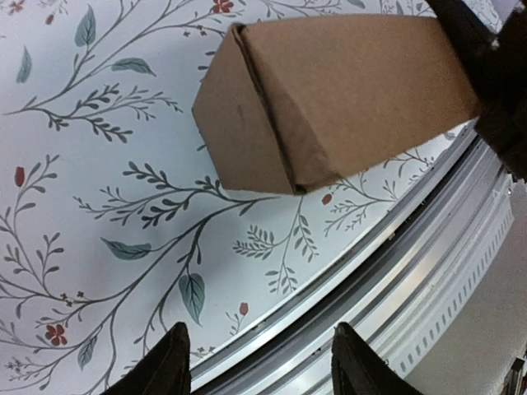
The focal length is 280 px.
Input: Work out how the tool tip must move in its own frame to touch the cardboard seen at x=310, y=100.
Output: 1.2 cm right, 8.0 cm up, 0.6 cm forward
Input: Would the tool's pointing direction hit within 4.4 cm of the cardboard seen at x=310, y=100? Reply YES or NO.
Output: NO
